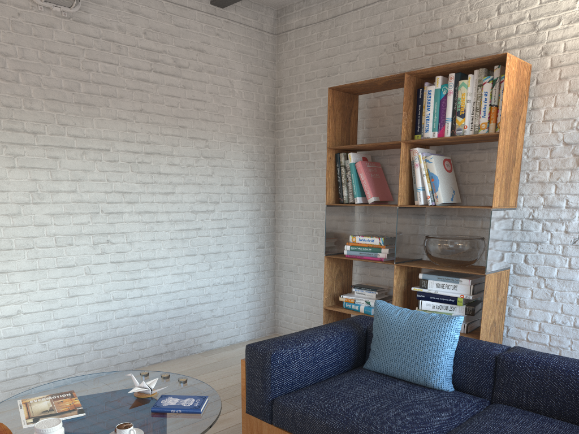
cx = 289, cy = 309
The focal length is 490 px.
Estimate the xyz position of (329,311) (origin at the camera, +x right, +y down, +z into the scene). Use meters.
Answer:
(0.33, 0.02, 4.08)

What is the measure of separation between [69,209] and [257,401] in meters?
2.03

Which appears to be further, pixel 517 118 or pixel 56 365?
pixel 56 365

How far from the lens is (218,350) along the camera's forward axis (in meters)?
4.56

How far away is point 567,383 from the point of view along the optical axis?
221 centimetres

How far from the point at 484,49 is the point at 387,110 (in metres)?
0.80

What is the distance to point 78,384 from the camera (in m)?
2.60

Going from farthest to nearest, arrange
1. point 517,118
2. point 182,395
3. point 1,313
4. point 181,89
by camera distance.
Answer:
point 181,89 > point 1,313 > point 517,118 > point 182,395

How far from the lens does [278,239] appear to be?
192 inches

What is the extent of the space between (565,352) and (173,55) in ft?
11.7

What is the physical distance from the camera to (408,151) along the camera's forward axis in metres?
3.36

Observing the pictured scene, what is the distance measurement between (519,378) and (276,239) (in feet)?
9.85

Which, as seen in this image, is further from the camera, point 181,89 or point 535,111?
point 181,89

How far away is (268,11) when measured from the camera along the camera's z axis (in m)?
4.39

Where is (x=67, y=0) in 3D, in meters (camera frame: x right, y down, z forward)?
(-1.40, -1.95, 3.11)

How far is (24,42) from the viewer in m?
3.11

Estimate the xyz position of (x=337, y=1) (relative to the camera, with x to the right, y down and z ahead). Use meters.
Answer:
(0.39, -2.48, 3.97)

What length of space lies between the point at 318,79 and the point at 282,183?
96cm

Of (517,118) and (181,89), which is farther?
(181,89)

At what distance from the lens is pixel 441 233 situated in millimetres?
3638

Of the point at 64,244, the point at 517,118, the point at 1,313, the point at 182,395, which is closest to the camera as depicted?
the point at 182,395

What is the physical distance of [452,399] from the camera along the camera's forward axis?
243 centimetres

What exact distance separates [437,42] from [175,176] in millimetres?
2191
